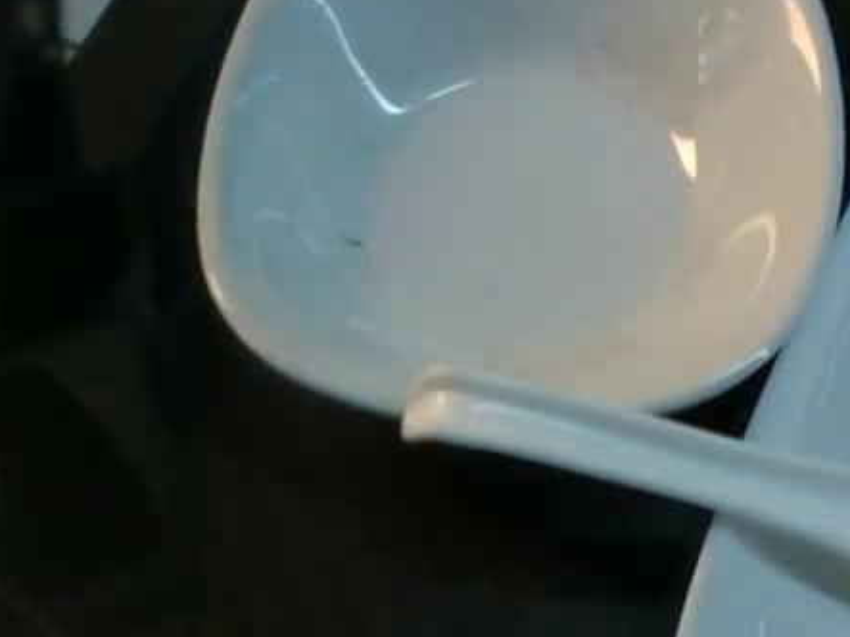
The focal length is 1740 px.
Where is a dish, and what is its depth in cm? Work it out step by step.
Pixel: (522, 144)
Edges: (204, 155), (839, 155)
Size in the image = 839 - 204 = 635 px
True size ≈ 12.8 cm
Distance from the camera = focal length * true size / size in the image = 1740 * 12.8 / 635 = 35.1 cm
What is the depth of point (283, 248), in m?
0.375
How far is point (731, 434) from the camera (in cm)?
35.1
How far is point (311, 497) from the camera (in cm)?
36.1
